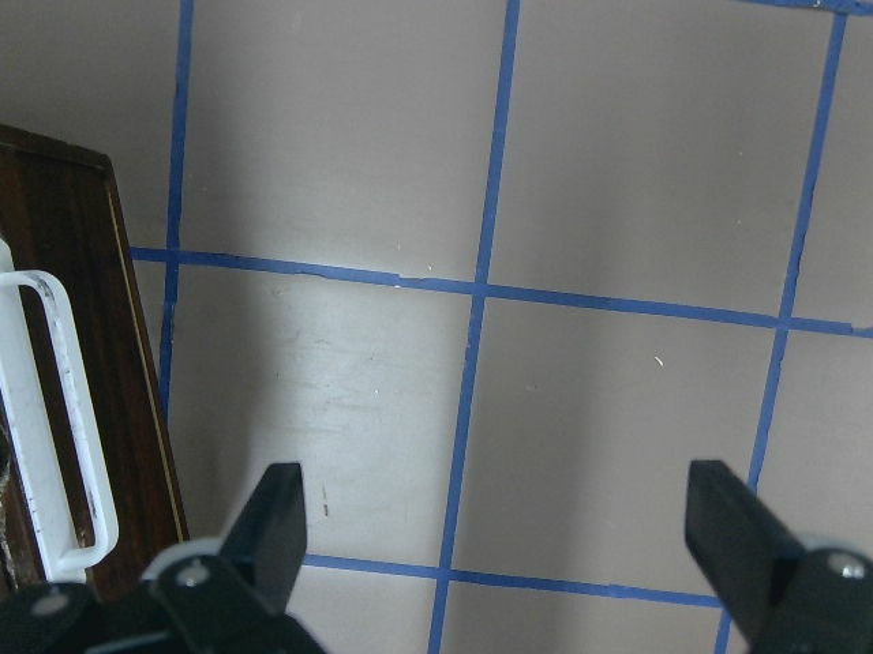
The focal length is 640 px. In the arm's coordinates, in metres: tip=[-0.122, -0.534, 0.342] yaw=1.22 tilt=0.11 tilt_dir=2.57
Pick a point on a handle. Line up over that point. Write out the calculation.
Handle: at (64, 559)
Where the gripper would land: (462, 329)
Gap right in the image ≈ -0.218 m
Gap up in the image ≈ -0.102 m
Image right, in the arm's axes = (cos(yaw), sin(yaw)) = (cos(1.22), sin(1.22)) = (0.344, 0.939)
Image up, in the arm's axes = (-sin(yaw), cos(yaw)) = (-0.939, 0.344)
Move = gap right · image right + gap up · image up = -0.218 · (0.344, 0.939) + (-0.102) · (-0.939, 0.344) = (0.021, -0.240) m
Goal = tip + move = (-0.122, -0.534) + (0.021, -0.240) = (-0.101, -0.774) m
Length of the move = √(0.021² + (-0.240)²) = 0.241 m
Lined up to begin with (within 0.02 m)? 0.241 ≥ 0.02, so no
